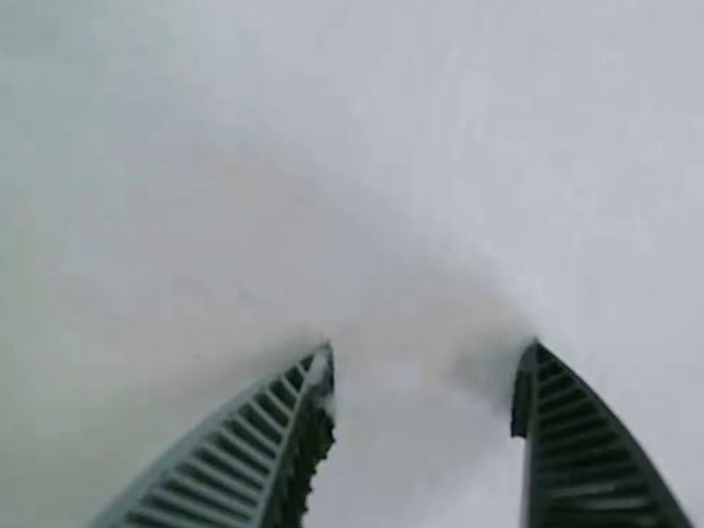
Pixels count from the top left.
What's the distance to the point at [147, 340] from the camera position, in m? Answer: 0.145 metres
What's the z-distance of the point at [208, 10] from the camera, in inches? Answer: 4.8 inches
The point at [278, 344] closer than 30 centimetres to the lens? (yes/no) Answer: Yes
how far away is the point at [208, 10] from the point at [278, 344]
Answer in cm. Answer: 7.1 centimetres
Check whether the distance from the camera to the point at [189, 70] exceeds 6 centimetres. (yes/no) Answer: Yes
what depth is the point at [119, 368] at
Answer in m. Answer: 0.147 metres
